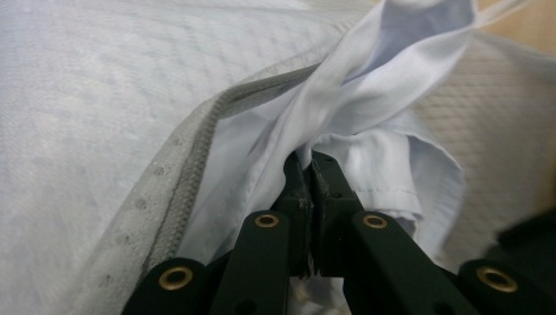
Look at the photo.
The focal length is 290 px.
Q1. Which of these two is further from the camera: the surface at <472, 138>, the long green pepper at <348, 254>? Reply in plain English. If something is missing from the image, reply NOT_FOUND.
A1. NOT_FOUND

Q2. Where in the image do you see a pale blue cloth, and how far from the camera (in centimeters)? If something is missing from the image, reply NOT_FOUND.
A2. <367, 99>, 11.4 cm

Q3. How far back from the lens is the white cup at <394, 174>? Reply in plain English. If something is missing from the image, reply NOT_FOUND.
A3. NOT_FOUND

